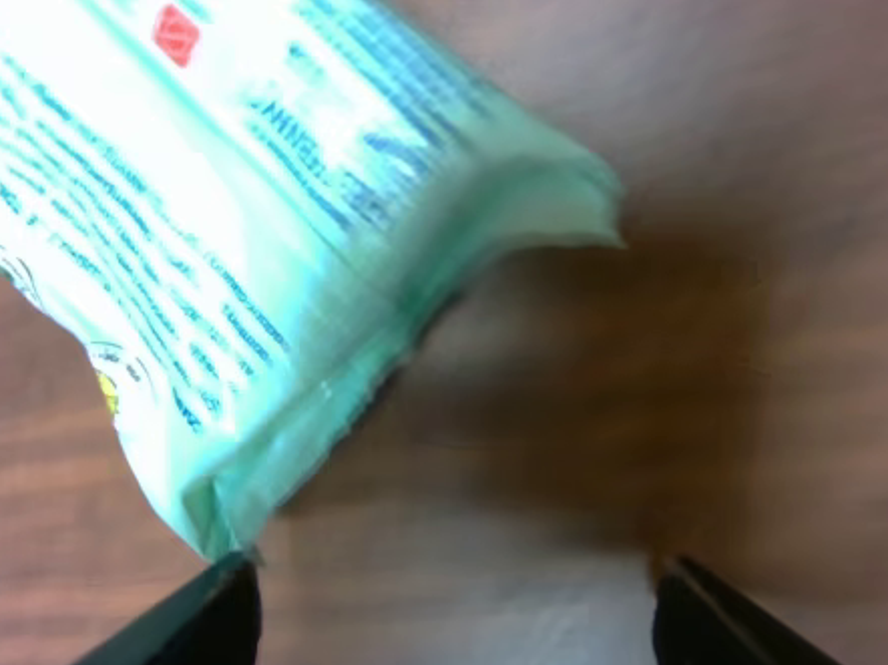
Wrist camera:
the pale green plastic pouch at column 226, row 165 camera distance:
9.2 cm
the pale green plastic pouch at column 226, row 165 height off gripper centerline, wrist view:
5.7 cm up
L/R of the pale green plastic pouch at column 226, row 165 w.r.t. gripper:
left
